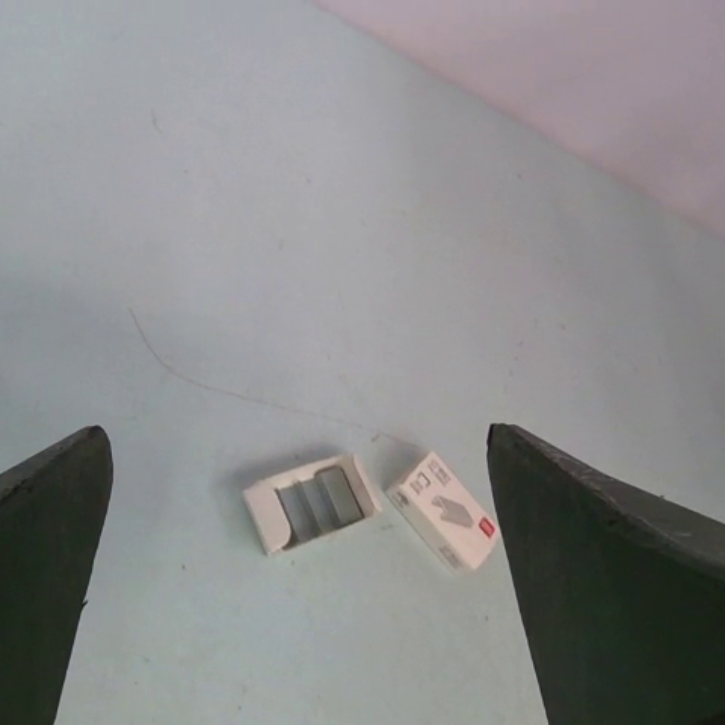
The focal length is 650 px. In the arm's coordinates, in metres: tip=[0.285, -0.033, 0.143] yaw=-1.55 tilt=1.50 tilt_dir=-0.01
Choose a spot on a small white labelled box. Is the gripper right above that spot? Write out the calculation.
Small white labelled box: at (432, 499)
Spot straight below the gripper: (144, 593)
Error right in the image ~ 0.129 m
Error up in the image ~ 0.056 m
Image right, in the arm's axes = (cos(yaw), sin(yaw)) = (cos(-1.55), sin(-1.55)) = (0.021, -1.000)
Image up, in the arm's axes = (-sin(yaw), cos(yaw)) = (1.000, 0.021)
Move = error right * image right + error up * image up = 0.129 * (0.021, -1.000) + 0.056 * (1.000, 0.021) = (0.059, -0.128) m
Target = tip + move = (0.285, -0.033) + (0.059, -0.128) = (0.344, -0.161) m
Distance to move = sqrt(0.059**2 + (-0.128)**2) = 0.141 m
Lined up (within 0.02 m)? 0.141 >= 0.02, so no
